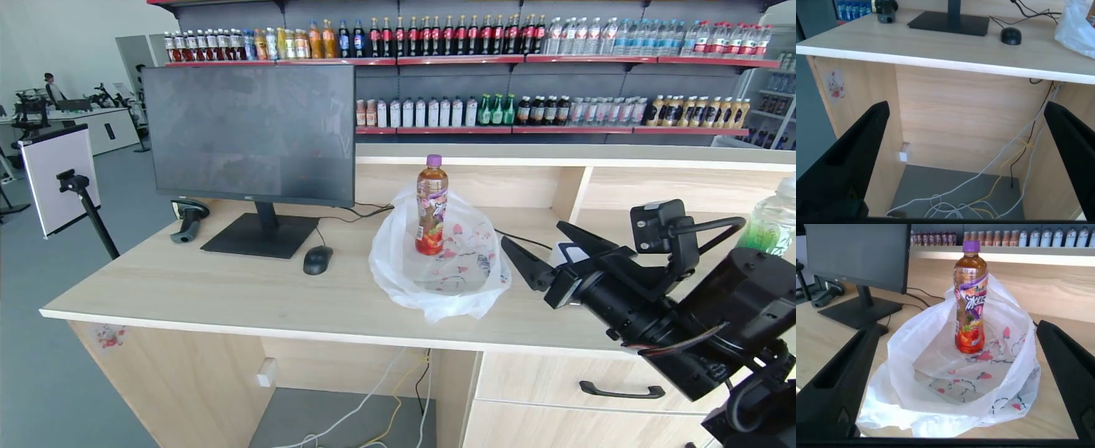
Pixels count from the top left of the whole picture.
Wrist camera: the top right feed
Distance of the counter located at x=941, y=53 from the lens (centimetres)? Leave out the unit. 43.3
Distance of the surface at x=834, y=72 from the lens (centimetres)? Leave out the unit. 55.6
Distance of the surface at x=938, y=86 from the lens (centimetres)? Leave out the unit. 95.3
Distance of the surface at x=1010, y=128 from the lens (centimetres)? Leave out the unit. 104.2
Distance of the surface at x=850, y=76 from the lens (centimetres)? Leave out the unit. 62.1
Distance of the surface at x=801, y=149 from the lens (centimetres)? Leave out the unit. 144.0
